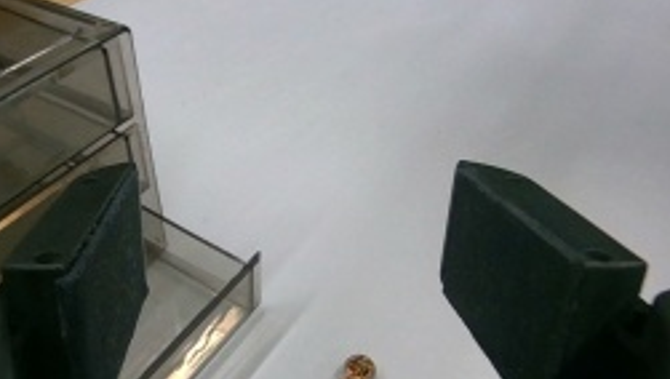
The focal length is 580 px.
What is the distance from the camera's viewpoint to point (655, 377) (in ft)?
0.224

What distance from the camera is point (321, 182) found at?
287mm

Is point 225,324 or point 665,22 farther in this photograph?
point 665,22

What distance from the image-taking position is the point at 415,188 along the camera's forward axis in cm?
28.9

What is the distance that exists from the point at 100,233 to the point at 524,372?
2.47 inches

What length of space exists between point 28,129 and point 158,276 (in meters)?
0.092

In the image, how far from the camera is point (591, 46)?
41.3 cm

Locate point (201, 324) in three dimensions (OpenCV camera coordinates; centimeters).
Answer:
(-4.3, 4.4, 18.1)

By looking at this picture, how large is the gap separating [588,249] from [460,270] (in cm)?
2.4

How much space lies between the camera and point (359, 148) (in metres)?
0.310

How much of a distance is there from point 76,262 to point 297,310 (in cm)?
15.9

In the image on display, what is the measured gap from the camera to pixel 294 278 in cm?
23.8

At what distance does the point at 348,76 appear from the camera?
369 mm

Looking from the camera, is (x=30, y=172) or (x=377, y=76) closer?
(x=30, y=172)

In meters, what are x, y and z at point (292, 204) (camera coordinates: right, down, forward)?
(-0.021, 0.007, 0.274)

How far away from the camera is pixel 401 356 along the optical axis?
213 millimetres

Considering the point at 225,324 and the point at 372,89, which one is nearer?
the point at 225,324
